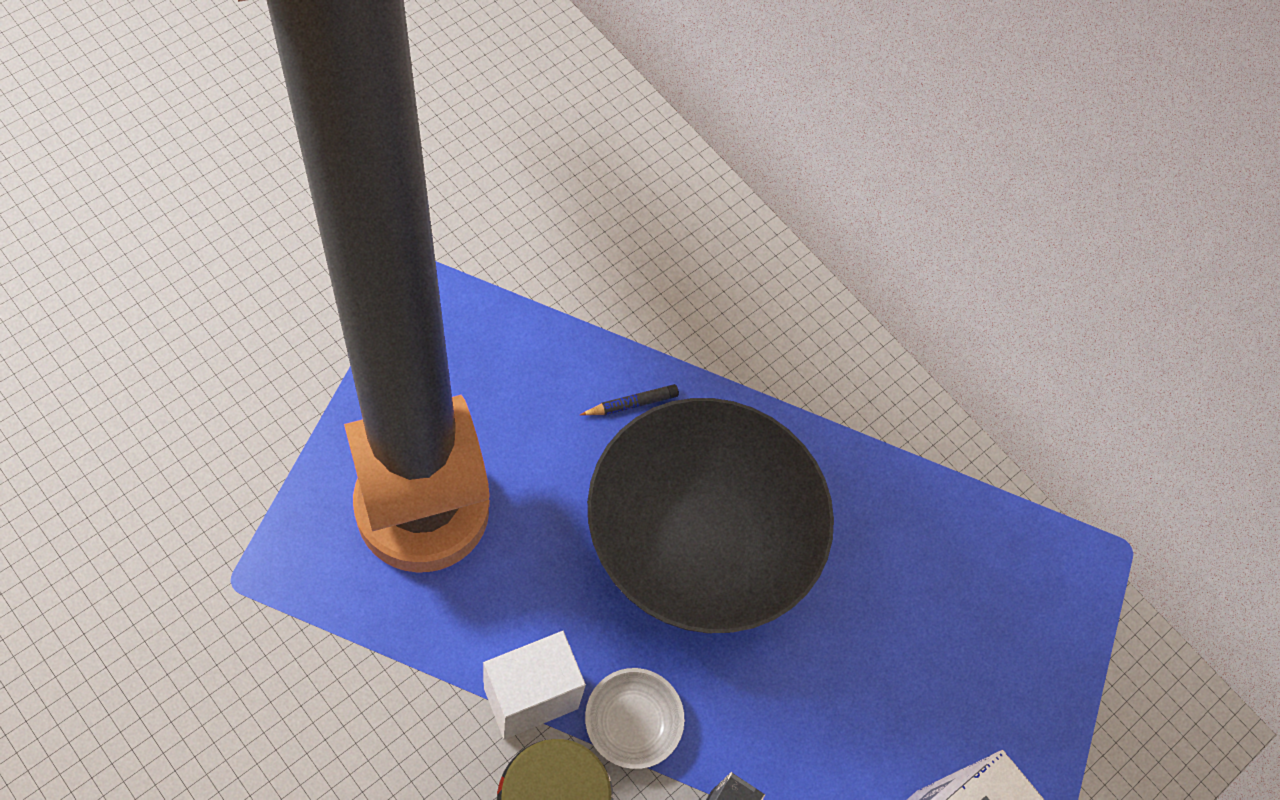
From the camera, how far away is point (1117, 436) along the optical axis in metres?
1.949

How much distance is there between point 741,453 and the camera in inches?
42.35

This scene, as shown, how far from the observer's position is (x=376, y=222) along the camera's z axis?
69.6cm

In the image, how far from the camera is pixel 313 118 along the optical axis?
2.086ft

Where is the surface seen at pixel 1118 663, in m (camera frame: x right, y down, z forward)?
(0.400, 0.221, 1.066)

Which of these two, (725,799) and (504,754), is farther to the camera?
(504,754)

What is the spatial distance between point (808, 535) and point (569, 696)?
24.0 cm

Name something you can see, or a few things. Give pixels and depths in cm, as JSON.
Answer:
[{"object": "box", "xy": [533, 684], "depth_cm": 91.8}]

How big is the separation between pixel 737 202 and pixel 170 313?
1.729ft

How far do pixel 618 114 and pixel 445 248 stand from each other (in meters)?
0.228

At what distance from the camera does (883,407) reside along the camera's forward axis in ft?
3.754

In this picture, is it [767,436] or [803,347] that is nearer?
[767,436]

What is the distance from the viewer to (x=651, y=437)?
105.7cm

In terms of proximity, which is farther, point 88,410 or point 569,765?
point 88,410

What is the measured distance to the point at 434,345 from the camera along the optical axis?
815 millimetres

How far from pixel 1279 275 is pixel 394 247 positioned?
1.843 meters

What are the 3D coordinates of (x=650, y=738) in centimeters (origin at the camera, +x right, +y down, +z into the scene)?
(0.8, 26.4, 99.3)

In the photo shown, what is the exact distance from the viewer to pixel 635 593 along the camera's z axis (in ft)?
3.300
